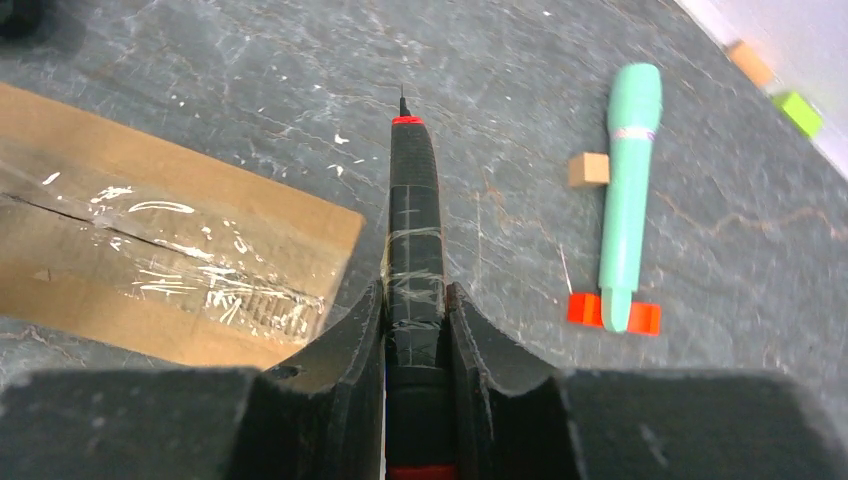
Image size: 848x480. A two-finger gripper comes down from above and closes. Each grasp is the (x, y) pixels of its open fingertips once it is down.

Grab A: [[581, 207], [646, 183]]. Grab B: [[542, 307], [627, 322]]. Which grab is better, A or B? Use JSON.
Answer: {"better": "A", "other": "off_balance"}

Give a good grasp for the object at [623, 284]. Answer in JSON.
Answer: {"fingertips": [[581, 135], [650, 176]]}

